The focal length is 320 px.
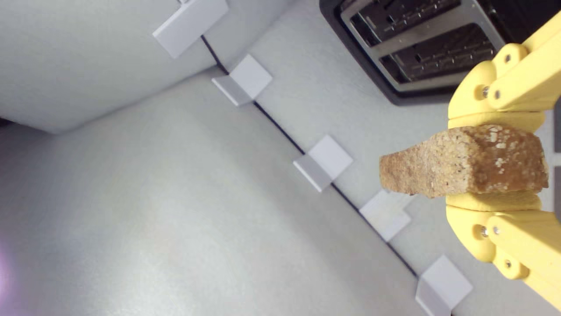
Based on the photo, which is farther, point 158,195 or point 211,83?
point 211,83

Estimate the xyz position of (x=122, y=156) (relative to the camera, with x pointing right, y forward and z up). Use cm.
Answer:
(-23.1, 50.9, 1.0)

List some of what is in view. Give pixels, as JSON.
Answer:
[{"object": "brown crust", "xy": [464, 166]}]

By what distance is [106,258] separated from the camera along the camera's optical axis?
1.379ft

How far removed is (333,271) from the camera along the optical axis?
499 mm

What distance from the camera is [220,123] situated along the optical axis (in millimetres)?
600

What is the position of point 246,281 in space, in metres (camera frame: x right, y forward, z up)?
(-0.034, 0.447, -0.161)

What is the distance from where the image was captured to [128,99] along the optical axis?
1.821ft

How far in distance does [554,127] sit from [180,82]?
27.65 inches

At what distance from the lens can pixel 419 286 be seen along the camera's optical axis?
581mm

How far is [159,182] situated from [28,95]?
20.0 centimetres

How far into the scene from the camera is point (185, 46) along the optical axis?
0.550 metres

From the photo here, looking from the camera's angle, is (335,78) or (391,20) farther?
(335,78)

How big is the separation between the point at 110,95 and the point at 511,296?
78.4 centimetres

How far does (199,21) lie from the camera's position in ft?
1.726

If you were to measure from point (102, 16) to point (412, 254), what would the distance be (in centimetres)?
62.5

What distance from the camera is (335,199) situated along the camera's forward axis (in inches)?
24.06
